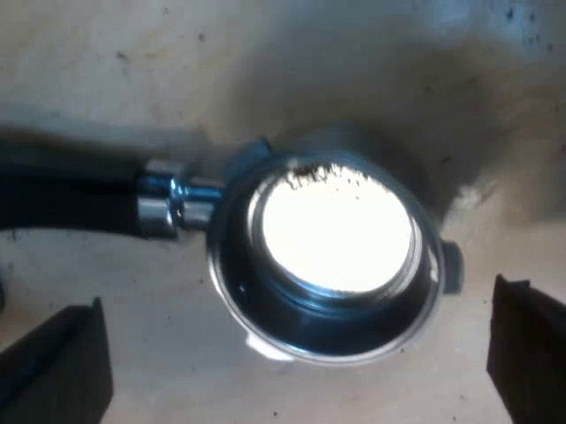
Of the surface at (105, 273) and the surface at (271, 98), the shallower in depth is the surface at (271, 98).
Of the surface at (395, 218) and the surface at (239, 142), the lower depth value goes to the surface at (395, 218).
Relative to the camera, the surface at (527, 32) sits at a depth of 133mm.
In camera coordinates, the surface at (88, 170) has a depth of 170mm.
